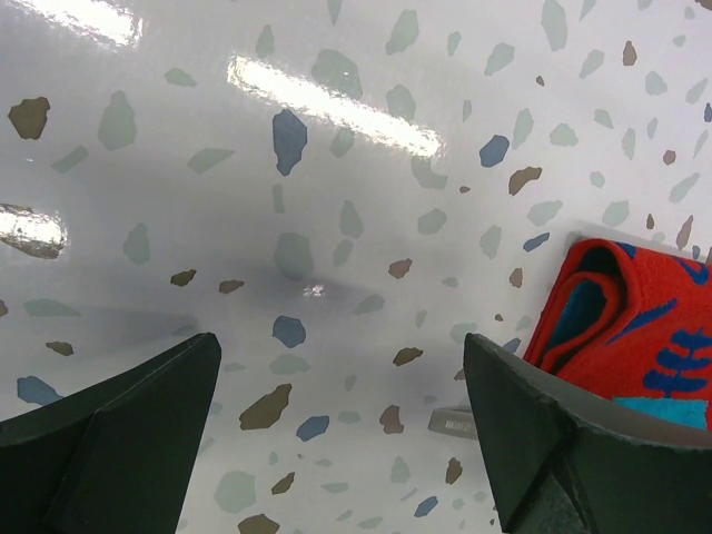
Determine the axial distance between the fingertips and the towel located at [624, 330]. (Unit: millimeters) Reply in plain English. Depth-wise, along the approach, the towel located at [624, 330] lies in front of the fingers by 35 millimetres.
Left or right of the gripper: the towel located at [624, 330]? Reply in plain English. With the gripper as reference, the towel located at [624, 330] sits to the right.
